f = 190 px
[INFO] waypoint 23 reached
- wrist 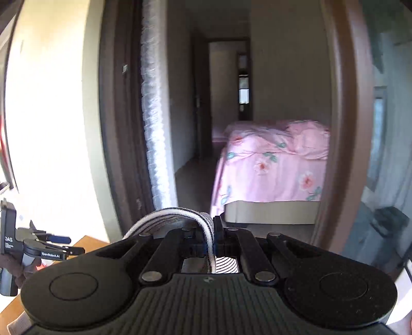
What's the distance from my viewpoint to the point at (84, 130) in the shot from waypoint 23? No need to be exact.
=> 50 cm
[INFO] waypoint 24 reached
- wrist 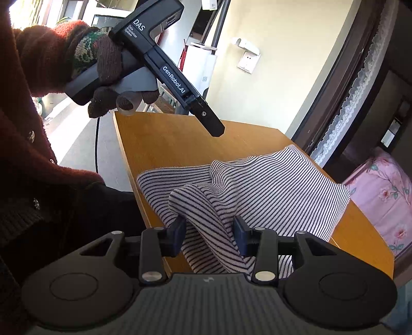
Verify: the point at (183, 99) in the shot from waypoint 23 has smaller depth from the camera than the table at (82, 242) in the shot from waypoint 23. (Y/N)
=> N
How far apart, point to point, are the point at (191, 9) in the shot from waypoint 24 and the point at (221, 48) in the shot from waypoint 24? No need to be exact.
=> 267 cm
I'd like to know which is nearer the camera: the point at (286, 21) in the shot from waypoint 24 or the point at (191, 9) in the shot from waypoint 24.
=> The point at (286, 21) in the shot from waypoint 24
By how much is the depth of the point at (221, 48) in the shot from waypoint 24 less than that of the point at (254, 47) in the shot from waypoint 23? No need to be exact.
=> 170 cm
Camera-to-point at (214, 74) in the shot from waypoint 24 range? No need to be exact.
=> 98 cm
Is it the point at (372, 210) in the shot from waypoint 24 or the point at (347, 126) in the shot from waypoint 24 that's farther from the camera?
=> The point at (372, 210) in the shot from waypoint 24
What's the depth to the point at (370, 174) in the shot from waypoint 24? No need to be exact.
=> 92 cm
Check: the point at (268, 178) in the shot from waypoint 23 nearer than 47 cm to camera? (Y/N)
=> N
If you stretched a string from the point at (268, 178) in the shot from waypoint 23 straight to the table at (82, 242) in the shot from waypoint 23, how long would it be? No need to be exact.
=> 101 cm
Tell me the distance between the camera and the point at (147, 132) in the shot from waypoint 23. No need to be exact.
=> 79 cm
